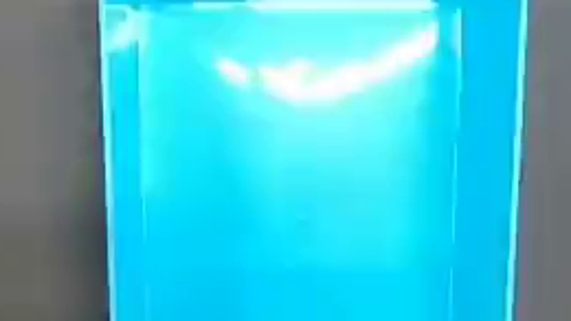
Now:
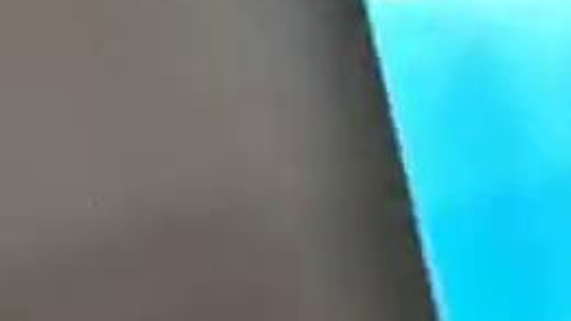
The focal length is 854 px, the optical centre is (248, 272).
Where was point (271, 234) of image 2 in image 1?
[15, 253]
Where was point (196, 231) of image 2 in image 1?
out of view
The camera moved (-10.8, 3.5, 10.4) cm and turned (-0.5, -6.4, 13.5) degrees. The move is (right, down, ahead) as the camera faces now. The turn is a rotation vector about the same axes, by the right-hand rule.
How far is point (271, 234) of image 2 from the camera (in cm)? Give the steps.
Match in image 1: (15, 253)
Lens distortion: small
With the camera's turn undone = (15, 253) rotated by (0.5, 6.4, -13.5) degrees = (115, 289)
Parallax in x = 115 - 271 = -156 px
Pixels from centre = 115 - 248 = -133 px
Depth = (focal length · move right - pixels from centre · move ahead) / parallax = (854 · (-10.8) - (-133) · 10.4) / (-156) = (-9223.2 - (-1383.2)) / (-156) = -7840 / (-156) = 50.3 cm
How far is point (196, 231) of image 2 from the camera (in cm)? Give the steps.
Match in image 1: out of view, so can't triangulate
Depth ≈ 50.8 cm
